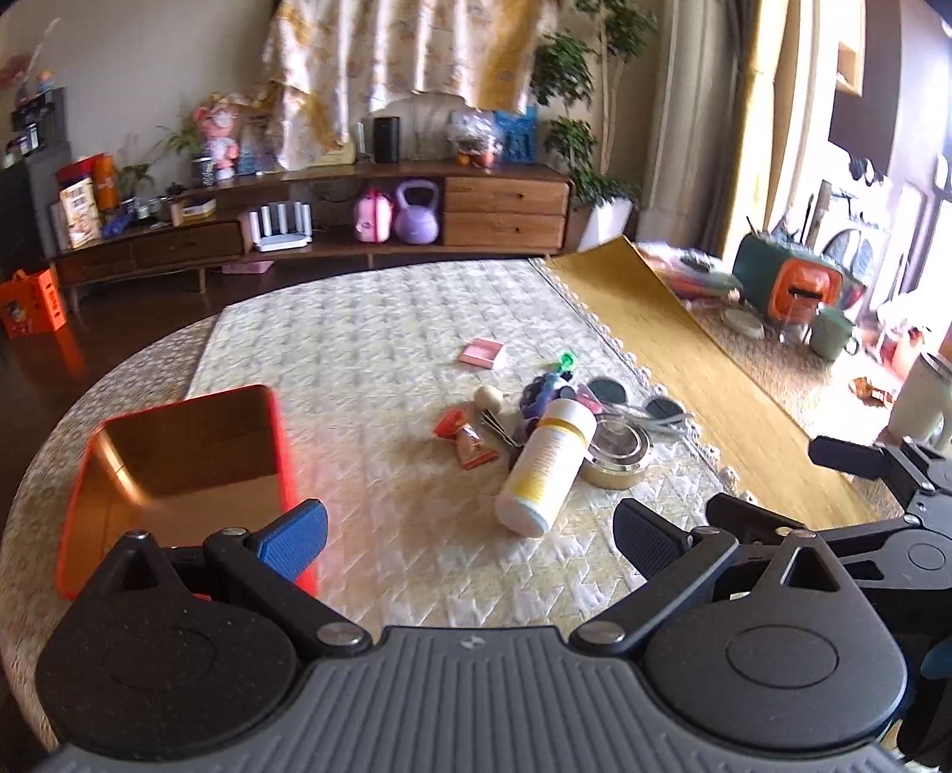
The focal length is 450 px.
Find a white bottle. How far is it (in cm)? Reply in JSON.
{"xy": [536, 487], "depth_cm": 30.4}
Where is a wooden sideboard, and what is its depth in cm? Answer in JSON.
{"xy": [513, 207], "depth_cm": 167.2}
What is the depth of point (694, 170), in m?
1.525
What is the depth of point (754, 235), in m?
0.647
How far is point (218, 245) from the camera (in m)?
1.581
